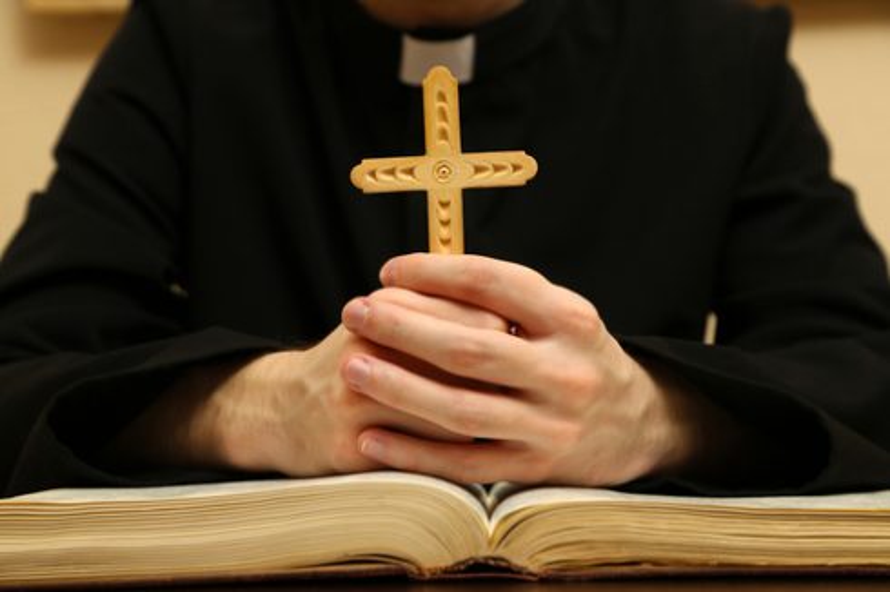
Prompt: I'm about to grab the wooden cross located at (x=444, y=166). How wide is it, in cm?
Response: 7.2 cm.

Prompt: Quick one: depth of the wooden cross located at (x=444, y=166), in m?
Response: 0.654 m.

